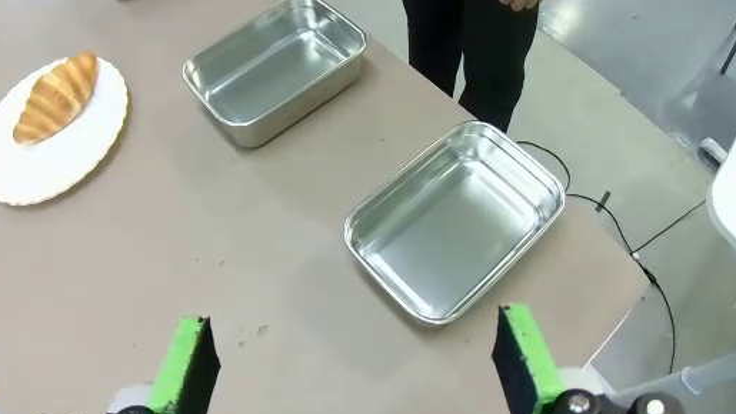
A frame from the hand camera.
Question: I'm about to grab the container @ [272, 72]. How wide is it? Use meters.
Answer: Somewhere near 0.188 m.

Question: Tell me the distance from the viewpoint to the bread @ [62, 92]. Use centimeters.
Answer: About 56.3 cm.

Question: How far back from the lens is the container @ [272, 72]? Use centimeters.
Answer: I'd estimate 59.4 cm.

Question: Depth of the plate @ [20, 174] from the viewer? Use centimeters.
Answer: 54.9 cm.

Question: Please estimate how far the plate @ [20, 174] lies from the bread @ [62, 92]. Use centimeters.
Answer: Around 11.3 cm.

